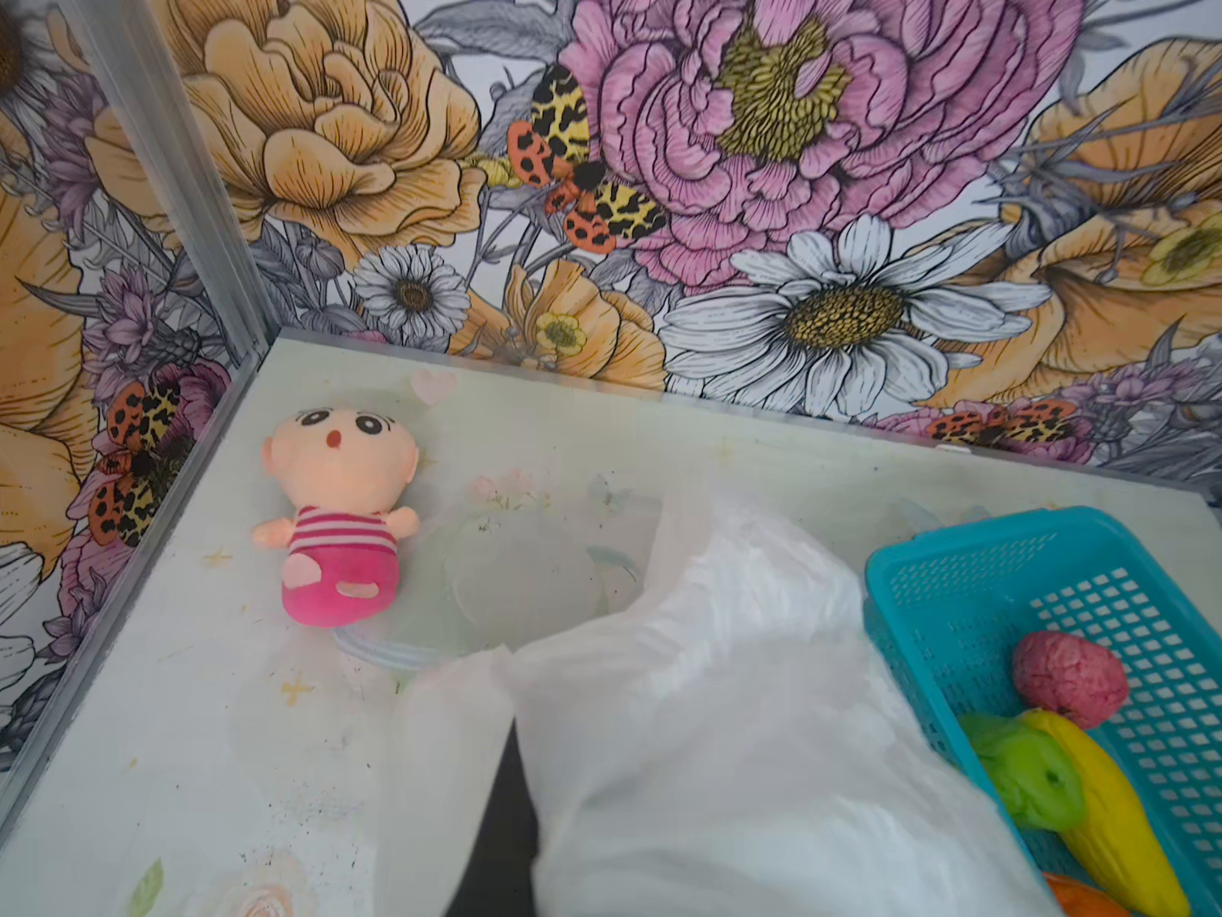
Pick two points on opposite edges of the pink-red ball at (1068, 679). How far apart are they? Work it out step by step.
Real span ≈ 6.2 cm
Edges: (1055, 711), (1086, 639)
Apparent span = √((1086 − 1055)² + (711 − 639)²) = 78 px
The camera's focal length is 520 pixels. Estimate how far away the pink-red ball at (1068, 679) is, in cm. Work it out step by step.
Distance = focal length × real span ÷ apparent span = 520 × 6.2 ÷ 78 = 41.3 cm
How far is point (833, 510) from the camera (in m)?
0.555
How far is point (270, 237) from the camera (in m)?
0.533
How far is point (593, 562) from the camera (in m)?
0.496
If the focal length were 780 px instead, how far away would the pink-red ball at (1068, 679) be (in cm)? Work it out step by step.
Distance = focal length × real span ÷ apparent span = 780 × 6.2 ÷ 78 = 62.0 cm
